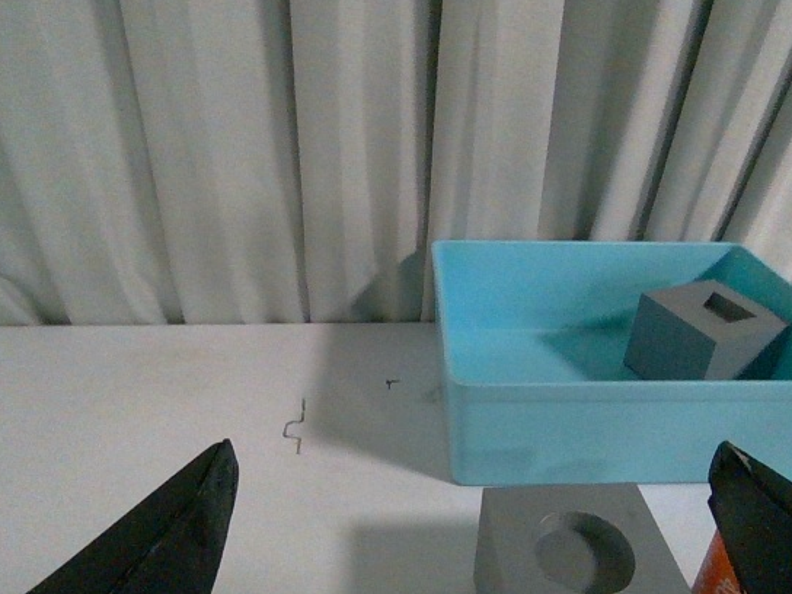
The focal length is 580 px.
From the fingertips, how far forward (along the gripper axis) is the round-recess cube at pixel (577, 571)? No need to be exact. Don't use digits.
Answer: twelve centimetres
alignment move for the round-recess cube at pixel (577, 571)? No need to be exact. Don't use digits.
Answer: right: eight centimetres, down: nineteen centimetres
